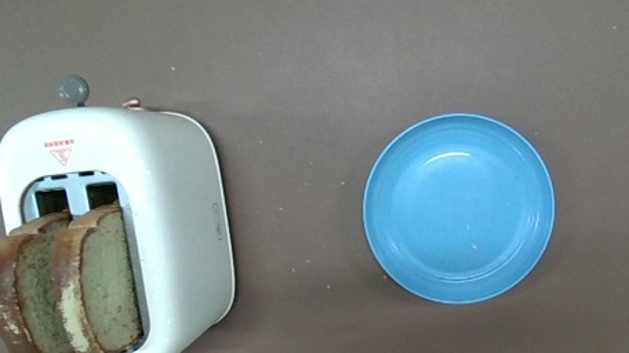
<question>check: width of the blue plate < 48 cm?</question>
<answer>yes</answer>
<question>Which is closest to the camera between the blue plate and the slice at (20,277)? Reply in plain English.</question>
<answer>The slice is closer.</answer>
